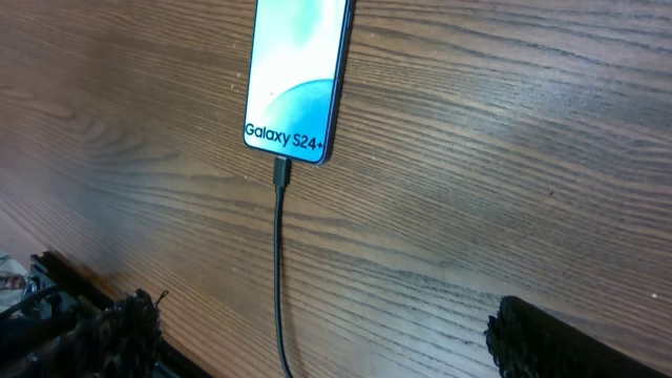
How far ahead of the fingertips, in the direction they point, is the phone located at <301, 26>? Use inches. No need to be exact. Around 7 inches.
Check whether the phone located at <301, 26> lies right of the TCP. No.
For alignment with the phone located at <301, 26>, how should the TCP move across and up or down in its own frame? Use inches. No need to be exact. 1 inch to the left and 3 inches up.
